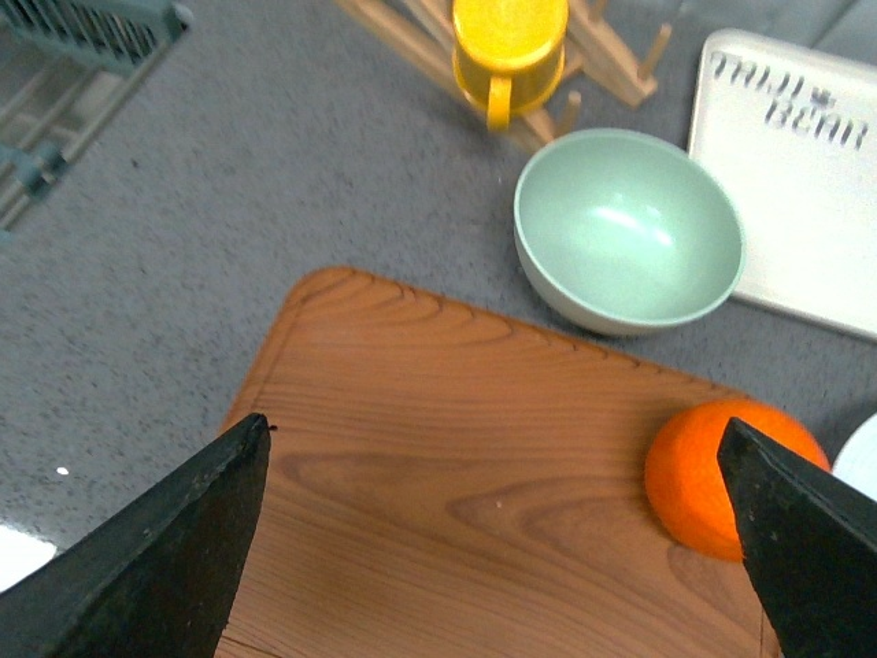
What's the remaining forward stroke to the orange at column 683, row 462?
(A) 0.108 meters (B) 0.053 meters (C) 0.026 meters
A
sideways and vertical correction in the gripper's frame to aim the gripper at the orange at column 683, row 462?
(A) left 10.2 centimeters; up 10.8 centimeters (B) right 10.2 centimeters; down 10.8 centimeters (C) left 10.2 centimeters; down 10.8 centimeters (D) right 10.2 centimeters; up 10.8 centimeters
B
